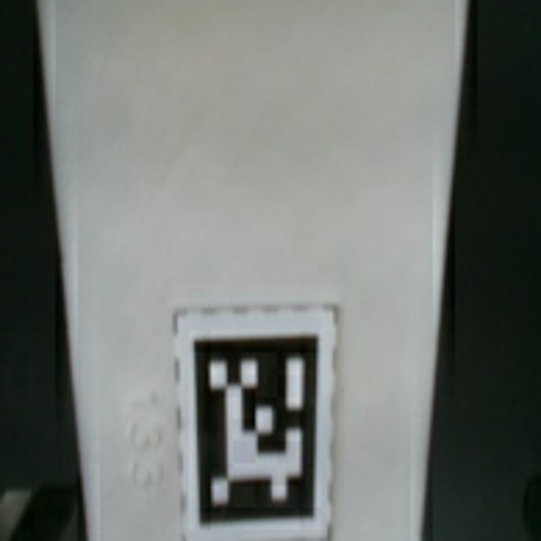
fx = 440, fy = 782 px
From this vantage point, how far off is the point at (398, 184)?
64 mm

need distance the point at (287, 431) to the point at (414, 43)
38 mm

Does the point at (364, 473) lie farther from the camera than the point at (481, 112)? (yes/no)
No

